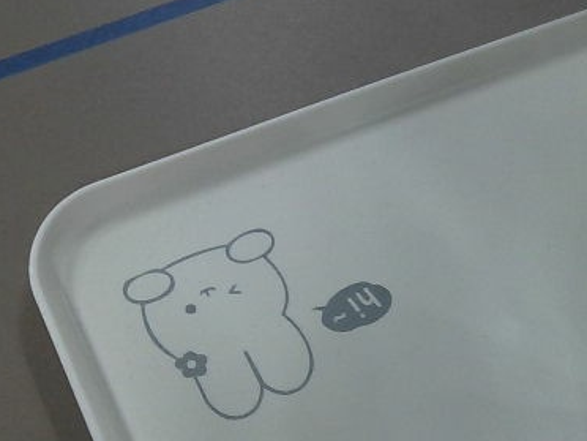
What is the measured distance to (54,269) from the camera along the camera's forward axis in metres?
0.257

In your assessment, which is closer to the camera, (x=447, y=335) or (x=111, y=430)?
(x=111, y=430)

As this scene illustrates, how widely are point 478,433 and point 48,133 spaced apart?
198mm

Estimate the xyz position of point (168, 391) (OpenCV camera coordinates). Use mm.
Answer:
(-42, 58, 243)

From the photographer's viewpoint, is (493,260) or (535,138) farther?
(535,138)

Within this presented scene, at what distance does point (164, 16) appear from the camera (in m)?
0.333

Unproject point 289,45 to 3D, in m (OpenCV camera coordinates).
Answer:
(-0.002, -0.078, 0.336)

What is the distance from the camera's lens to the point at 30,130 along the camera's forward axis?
29.0cm

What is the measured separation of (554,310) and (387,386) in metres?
0.074

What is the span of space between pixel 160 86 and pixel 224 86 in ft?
0.091

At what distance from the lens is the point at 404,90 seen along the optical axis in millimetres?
325

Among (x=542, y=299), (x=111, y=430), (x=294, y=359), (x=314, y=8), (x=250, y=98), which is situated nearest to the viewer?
(x=111, y=430)

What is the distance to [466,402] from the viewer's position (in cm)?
26.0

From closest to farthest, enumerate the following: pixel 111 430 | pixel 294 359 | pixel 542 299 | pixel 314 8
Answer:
pixel 111 430, pixel 294 359, pixel 542 299, pixel 314 8

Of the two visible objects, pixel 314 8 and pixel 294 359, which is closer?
pixel 294 359

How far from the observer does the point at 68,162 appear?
0.285m

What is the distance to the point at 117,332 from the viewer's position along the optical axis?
0.822 feet

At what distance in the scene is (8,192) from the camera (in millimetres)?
274

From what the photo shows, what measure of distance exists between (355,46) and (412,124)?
4.8 cm

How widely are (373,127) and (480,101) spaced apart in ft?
0.170

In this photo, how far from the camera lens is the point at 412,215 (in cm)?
29.7

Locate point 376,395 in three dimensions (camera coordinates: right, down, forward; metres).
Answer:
(0.029, 0.061, 0.255)

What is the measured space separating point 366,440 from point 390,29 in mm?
192
